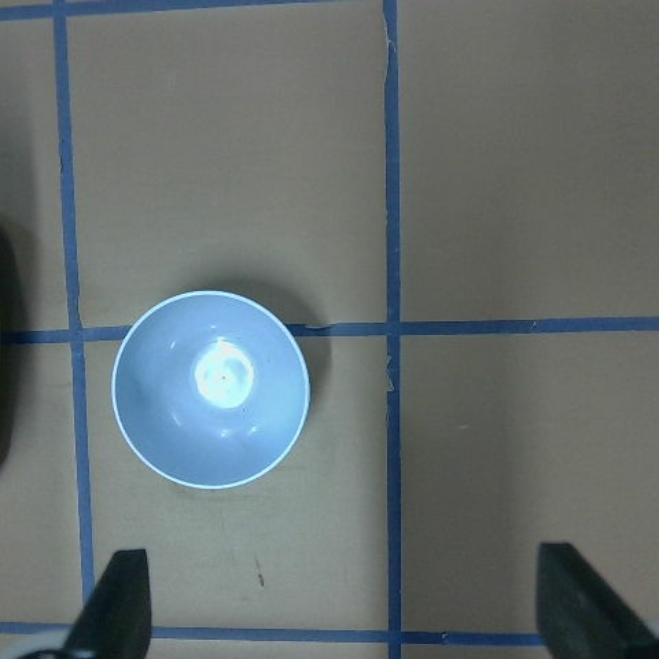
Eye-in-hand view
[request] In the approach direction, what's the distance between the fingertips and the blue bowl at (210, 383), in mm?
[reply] 318 mm
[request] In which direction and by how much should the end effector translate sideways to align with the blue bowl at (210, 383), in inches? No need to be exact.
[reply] Left by 3 in
